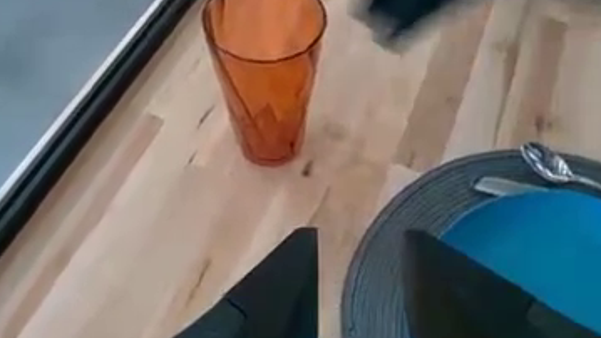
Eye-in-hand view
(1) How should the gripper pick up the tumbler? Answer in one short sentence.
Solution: Close the fingers gently around its sides and keep it upright.
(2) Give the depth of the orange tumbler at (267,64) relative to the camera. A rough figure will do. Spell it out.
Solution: thirty-nine centimetres
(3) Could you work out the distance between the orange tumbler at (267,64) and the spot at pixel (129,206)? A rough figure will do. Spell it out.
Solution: twenty centimetres
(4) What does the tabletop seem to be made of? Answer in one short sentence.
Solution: It seems to be made of light-coloured wood.
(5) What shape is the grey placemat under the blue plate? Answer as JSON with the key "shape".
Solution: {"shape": "round"}
